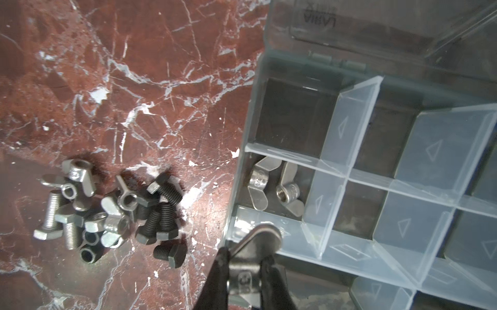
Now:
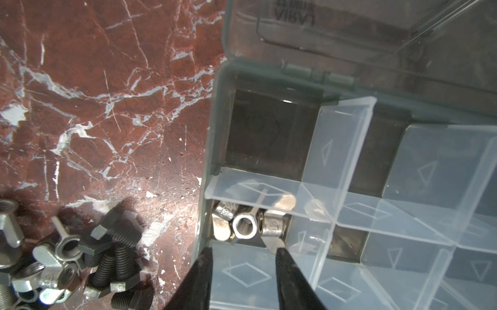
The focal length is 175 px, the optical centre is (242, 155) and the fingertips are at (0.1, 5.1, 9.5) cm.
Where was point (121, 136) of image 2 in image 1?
[174, 114]
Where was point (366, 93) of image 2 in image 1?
[375, 74]
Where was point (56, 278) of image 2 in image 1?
[116, 224]
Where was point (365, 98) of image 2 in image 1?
[374, 78]
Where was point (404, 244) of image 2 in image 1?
[412, 215]
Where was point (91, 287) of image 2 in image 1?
[141, 234]
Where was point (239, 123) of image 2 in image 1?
[269, 107]
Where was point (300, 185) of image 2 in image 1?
[319, 160]
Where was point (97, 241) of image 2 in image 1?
[151, 195]
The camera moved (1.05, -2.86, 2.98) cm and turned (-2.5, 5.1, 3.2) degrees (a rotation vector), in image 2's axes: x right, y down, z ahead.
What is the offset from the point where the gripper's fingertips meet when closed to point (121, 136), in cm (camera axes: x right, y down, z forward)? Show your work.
Match in image 1: (174, 114)
Lens distortion: small
Corrected for the turn = (174, 114) rotated by (2.5, -5.1, -3.2) degrees = (152, 109)
Disparity in x = 152 − 121 = 31 px
Pixels from centre = 152 − 242 = -90 px
Depth = (focal length × move right − pixels from centre × move ahead) / disparity = (175 × 1.05 − (-90) × 2.98) / 31 = (183.75 − (-268.2)) / 31 = 451.95 / 31 = 14.6 cm
Right of the camera = (x − centre x) × depth / focal length = (121 − 242) × 14.6 / 175 = -10.1 cm
Down from the camera = (y − centre y) × depth / focal length = (136 − 155) × 14.6 / 175 = -1.6 cm
Offset = (right, down, depth) − fingertips = (-10.1, -1.6, 14.6) − (0.1, 5.1, 9.5) = (-10.2, -6.7, 5.1) cm
Between the fingers? no
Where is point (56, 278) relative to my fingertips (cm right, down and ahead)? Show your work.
Match in image 1: (116, 224)
Lens distortion: small
Corrected for the turn = (116, 224) rotated by (2.5, -5.1, -3.2) degrees = (97, 228)
Disparity in y = 228 − 278 = -50 px
Pixels from centre = 228 − 155 = 73 px
Depth = (focal length × move down − pixels from centre × move ahead) / disparity = (175 × (-2.86) − 73 × 2.98) / (-50) = (-500.5 − 217.54) / (-50) = -718.04 / (-50) = 14.4 cm
Right of the camera ≈ -15.4 cm
Down from the camera ≈ 9.5 cm
Offset = (right, down, depth) − fingertips = (-15.4, 9.5, 14.4) − (0.1, 5.1, 9.5) = (-15.5, 4.4, 4.9) cm
Between the fingers? no
